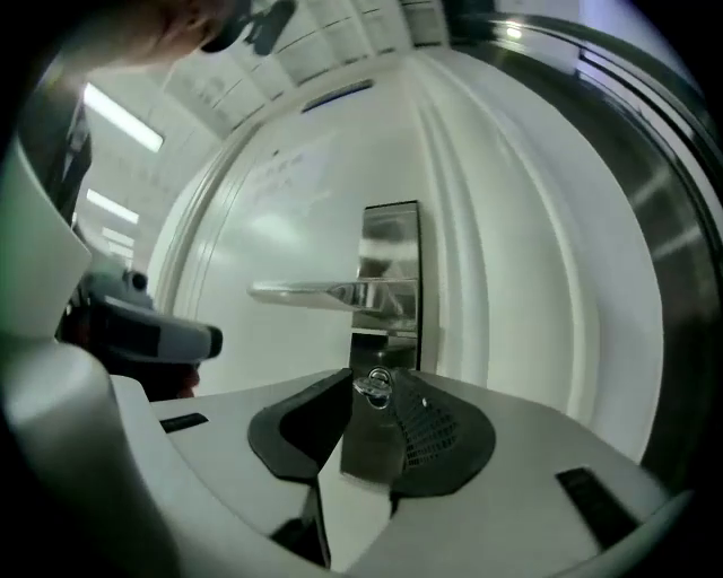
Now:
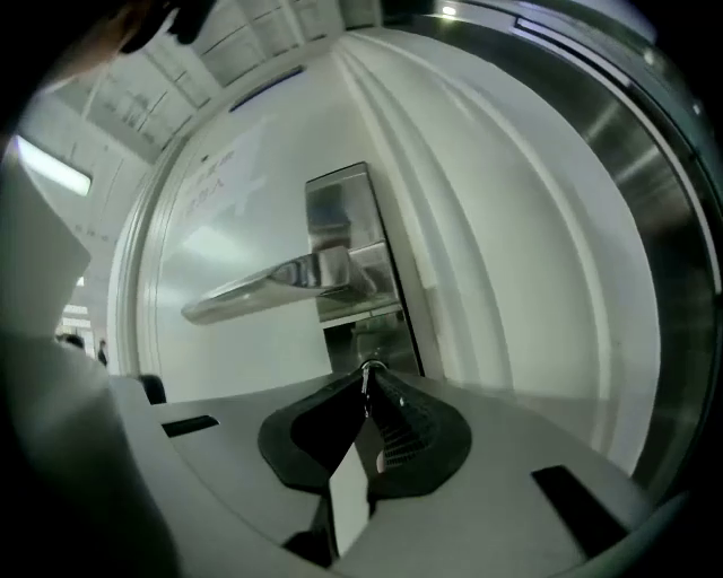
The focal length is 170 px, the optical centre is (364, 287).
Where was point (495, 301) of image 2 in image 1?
[488, 350]
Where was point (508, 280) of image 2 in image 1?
[504, 336]
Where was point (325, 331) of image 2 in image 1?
[353, 335]
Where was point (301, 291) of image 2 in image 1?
[344, 305]
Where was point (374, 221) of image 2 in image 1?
[414, 259]
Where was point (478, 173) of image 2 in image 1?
[508, 240]
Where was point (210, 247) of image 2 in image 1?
[271, 238]
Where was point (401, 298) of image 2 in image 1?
[419, 328]
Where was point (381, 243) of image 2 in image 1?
[415, 279]
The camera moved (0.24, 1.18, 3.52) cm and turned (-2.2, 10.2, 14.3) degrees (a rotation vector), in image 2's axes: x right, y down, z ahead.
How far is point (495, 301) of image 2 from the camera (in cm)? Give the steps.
In image 1: (488, 350)
Lens distortion: too large to triangulate
Depth by eye ≈ 8.5 cm
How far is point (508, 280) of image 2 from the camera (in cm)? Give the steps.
In image 1: (504, 336)
Lens distortion: too large to triangulate
Depth by eye ≈ 8.3 cm
